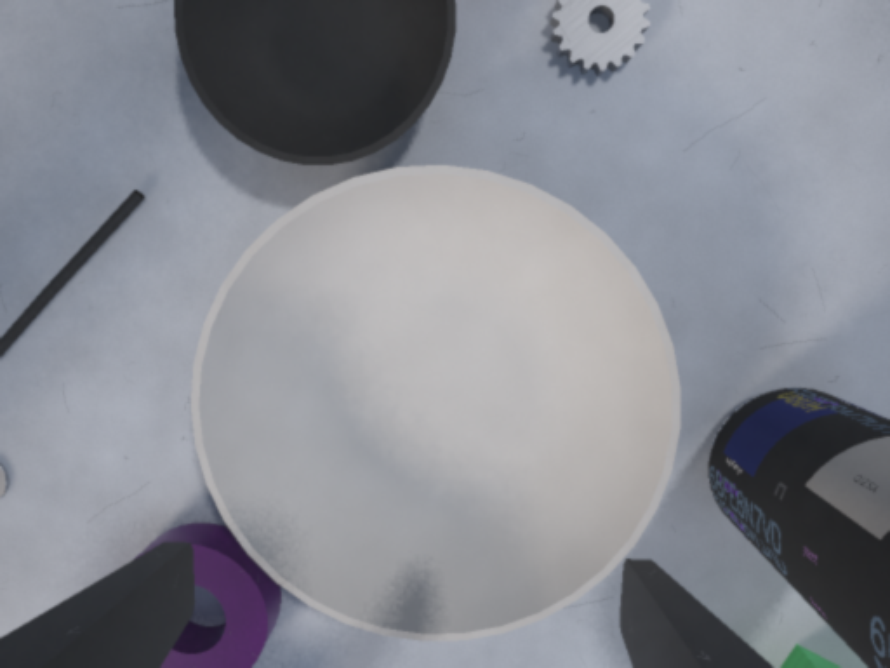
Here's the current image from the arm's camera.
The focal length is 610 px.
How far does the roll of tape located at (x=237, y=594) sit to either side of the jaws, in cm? left by 8.1
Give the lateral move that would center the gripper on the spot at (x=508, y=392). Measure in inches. right by 1.2
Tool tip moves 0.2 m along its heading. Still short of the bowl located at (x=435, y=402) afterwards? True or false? false
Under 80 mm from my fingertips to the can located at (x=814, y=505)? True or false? false
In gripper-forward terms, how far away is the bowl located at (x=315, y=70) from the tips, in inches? 5.3
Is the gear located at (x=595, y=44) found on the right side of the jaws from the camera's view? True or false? true
